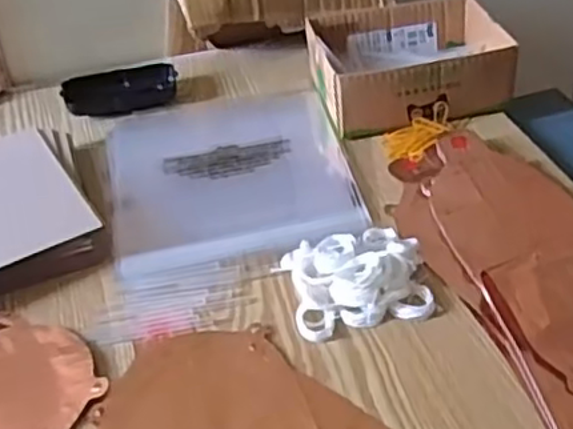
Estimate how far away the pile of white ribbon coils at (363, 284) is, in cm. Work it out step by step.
Opposite edges: (272, 272), (416, 239)
Real size ~ 11.0 cm
Size in pixels = sqrt((416 - 272)**2 + (272 - 239)**2) = 148 px
Focal length ~ 760 px
Depth = focal length * real size / size in pixels = 760 * 11.0 / 148 = 56.5 cm
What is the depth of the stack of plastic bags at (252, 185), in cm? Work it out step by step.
Opposite edges: (111, 199), (345, 159)
Real size ~ 21.3 cm
Size in pixels = sqrt((345 - 111)**2 + (199 - 159)**2) = 237 px
Depth = focal length * real size / size in pixels = 760 * 21.3 / 237 = 68.3 cm
